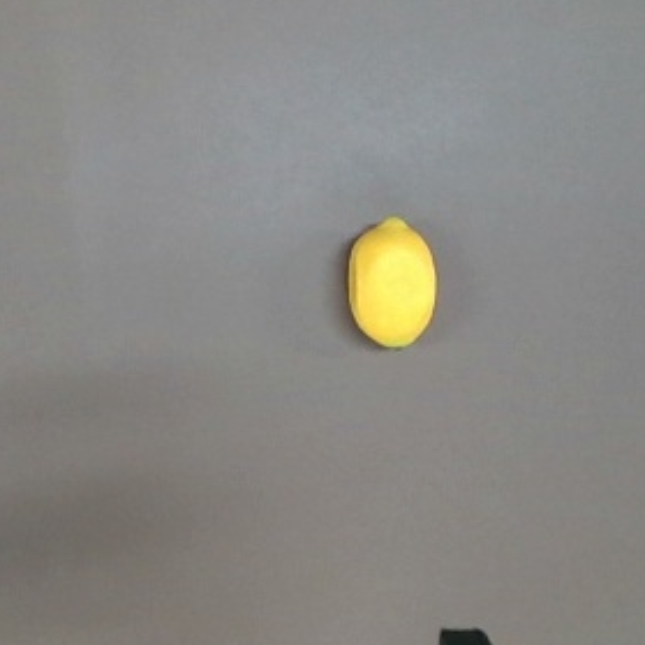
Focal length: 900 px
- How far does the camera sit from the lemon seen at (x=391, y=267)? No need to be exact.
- The lemon seen at (x=391, y=267) sits about 61 cm away.
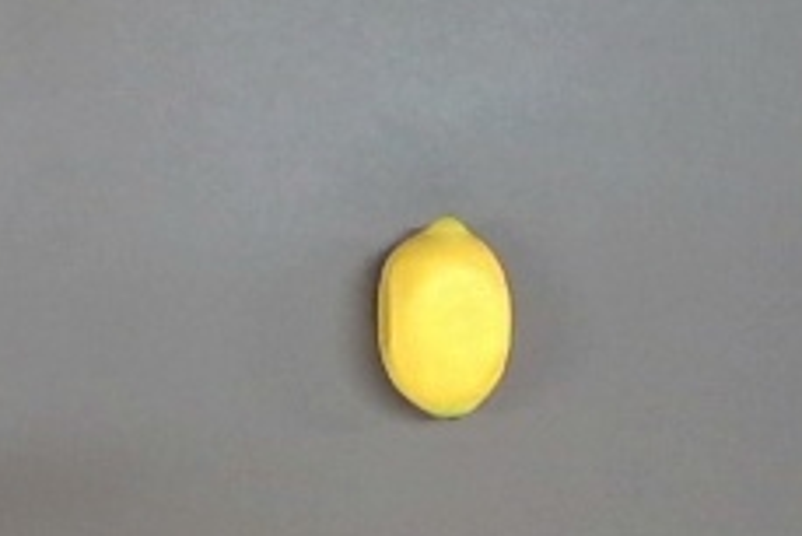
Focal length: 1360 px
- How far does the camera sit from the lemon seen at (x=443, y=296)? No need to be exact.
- The lemon seen at (x=443, y=296) sits about 60 cm away.
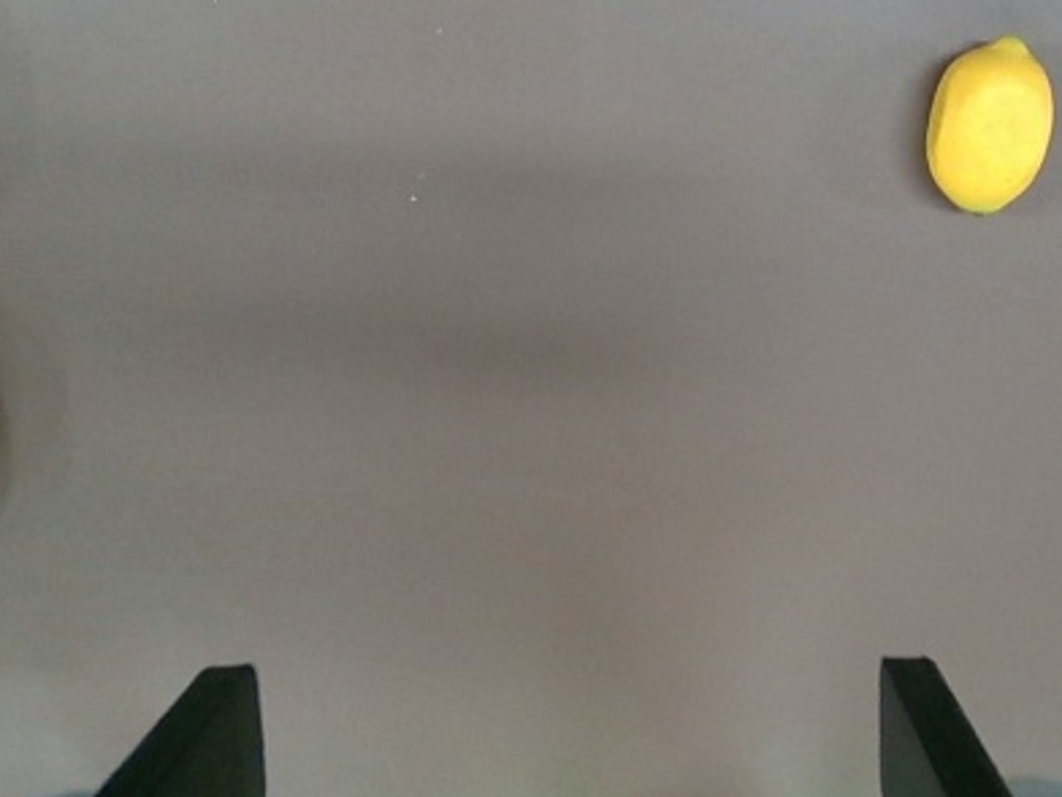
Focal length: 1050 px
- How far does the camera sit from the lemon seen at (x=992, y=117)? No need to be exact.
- The lemon seen at (x=992, y=117) sits about 52 cm away.
